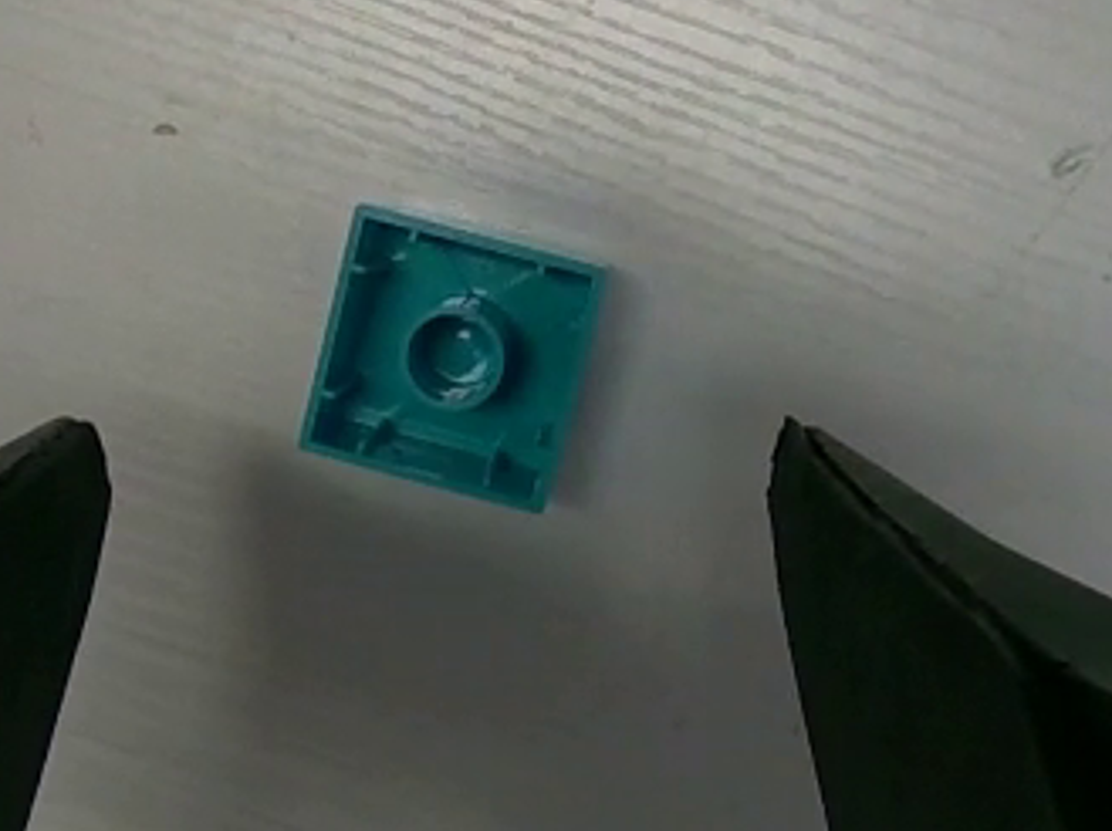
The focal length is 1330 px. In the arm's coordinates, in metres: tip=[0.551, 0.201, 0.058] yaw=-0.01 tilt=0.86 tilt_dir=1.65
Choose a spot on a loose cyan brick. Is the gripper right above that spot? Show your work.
Loose cyan brick: pixel (454, 359)
Going straight down, the gripper lands at: (453, 439)
Offset right in the image ~ 0.000 m
Offset up in the image ~ 0.010 m
Image right, in the arm's axes = (cos(yaw), sin(yaw)) = (cos(-0.01), sin(-0.01)) = (1.000, -0.010)
Image up, in the arm's axes = (-sin(yaw), cos(yaw)) = (0.010, 1.000)
Move = offset right * image right + offset up * image up = 0.000 * (1.000, -0.010) + 0.010 * (0.010, 1.000) = (0.000, 0.010) m
New position = tip + move = (0.551, 0.201) + (0.000, 0.010) = (0.551, 0.211) m
Length of the move = sqrt(0.000**2 + 0.010**2) = 0.010 m
Lined up (within 0.02 m)? 0.010 < 0.02, so yes
